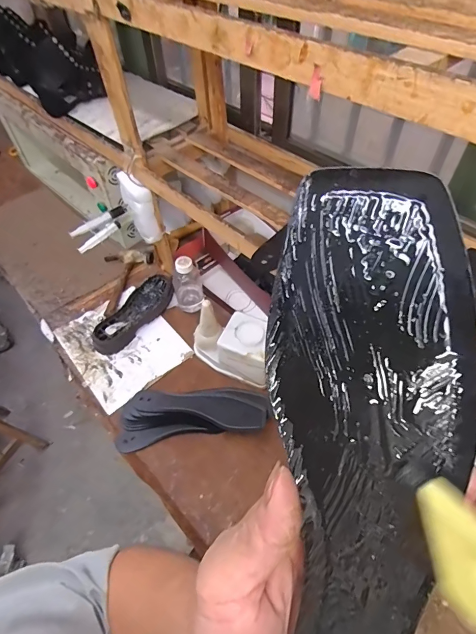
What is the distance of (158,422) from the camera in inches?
30.11

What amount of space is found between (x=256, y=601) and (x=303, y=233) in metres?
0.150

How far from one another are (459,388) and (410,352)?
2.0 centimetres

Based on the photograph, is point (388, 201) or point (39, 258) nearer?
point (388, 201)

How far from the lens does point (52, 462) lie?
4.853 ft

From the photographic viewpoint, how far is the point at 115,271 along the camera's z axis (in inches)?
43.10

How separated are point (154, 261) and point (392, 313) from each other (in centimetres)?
100.1

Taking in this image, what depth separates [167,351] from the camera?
88.2cm

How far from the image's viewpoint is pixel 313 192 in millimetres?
144

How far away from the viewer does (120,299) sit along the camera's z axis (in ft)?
3.218

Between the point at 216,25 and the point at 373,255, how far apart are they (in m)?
0.420

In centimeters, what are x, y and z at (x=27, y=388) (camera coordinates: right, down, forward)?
(-93.5, 31.9, 162.0)

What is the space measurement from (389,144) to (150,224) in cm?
57.5

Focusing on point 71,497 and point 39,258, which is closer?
point 39,258

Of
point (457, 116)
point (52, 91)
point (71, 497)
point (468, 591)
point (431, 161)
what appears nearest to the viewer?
point (468, 591)

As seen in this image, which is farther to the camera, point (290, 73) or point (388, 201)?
point (290, 73)

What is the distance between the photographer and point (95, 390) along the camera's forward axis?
2.743 ft

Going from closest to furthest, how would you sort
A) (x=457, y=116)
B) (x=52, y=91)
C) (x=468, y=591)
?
1. (x=468, y=591)
2. (x=457, y=116)
3. (x=52, y=91)

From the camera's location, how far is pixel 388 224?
0.136 meters

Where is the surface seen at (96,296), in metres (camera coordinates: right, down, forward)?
(-0.395, -0.056, 1.023)

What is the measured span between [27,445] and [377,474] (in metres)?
1.670

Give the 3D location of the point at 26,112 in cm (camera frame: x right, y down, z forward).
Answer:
(-63.5, -61.6, 109.8)

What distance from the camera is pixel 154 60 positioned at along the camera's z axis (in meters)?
1.058
